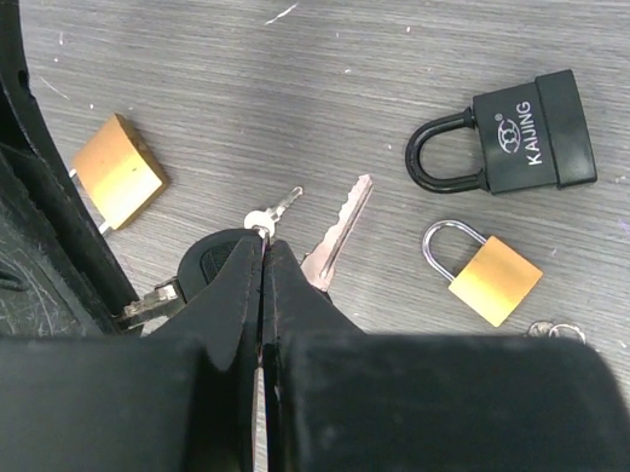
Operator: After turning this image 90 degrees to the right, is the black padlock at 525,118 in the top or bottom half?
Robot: bottom
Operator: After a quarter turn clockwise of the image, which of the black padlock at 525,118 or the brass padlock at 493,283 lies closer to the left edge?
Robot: the brass padlock
